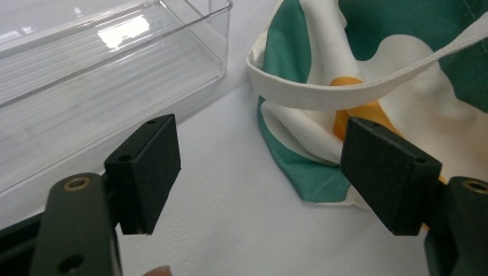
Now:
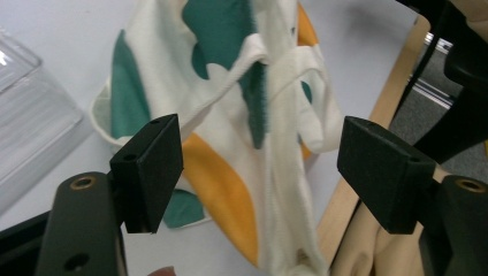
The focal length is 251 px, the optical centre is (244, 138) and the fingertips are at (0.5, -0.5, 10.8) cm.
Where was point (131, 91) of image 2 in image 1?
[288, 55]
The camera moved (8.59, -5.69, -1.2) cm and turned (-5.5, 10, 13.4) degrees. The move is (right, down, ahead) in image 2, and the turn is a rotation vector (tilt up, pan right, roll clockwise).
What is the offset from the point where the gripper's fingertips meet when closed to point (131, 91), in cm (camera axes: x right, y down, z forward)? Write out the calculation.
Match in image 1: (288, 55)
Lens distortion: small
Without the rotation = (288, 55) rotated by (5.5, -10, -13.4) degrees = (221, 25)
Shift in x = 221 − 131 = 90 px
Pixels from centre = 221 − 244 = -23 px
Depth = (focal length × move right − pixels from centre × move ahead) ÷ shift = (251 × 8.59 − (-23) × (-1.2)) ÷ 90 = (2156.09 − 27.6) ÷ 90 = 2128.49 ÷ 90 = 23.6 cm
Right of the camera = (x − centre x) × depth ÷ focal length = (131 − 244) × 23.6 ÷ 251 = -10.6 cm
Down from the camera = (y − centre y) × depth ÷ focal length = (91 − 138) × 23.6 ÷ 251 = -4.4 cm
Offset = (right, down, depth) − fingertips = (-10.6, -4.4, 23.6) − (0.5, -0.5, 10.8) = (-11.1, -3.9, 12.8) cm
Between the fingers? no
